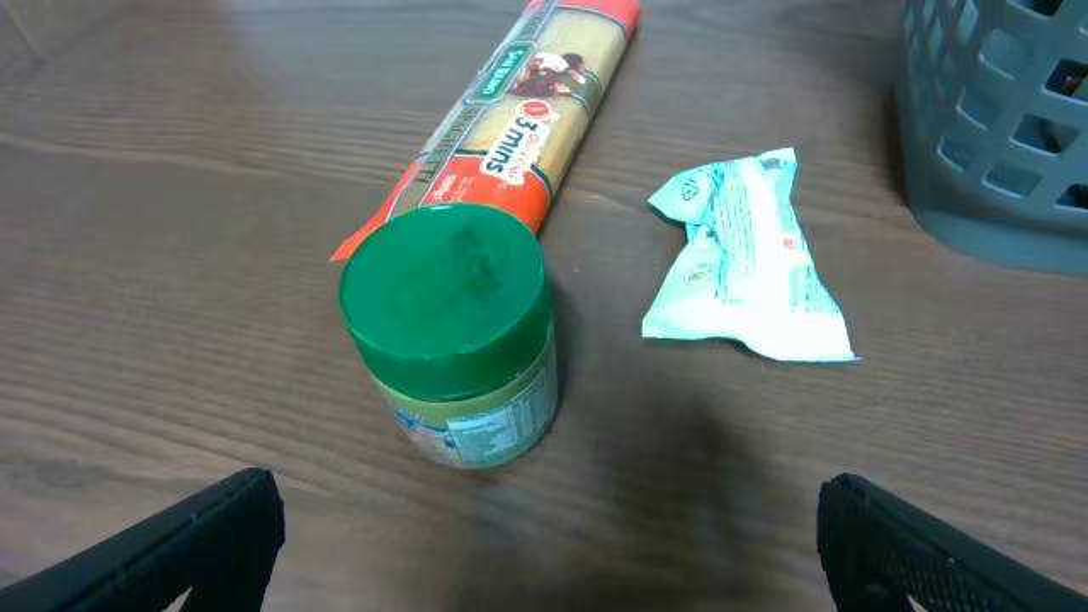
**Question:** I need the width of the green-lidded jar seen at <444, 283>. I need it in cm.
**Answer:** 5.9

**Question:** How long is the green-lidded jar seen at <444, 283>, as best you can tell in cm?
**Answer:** 9.6

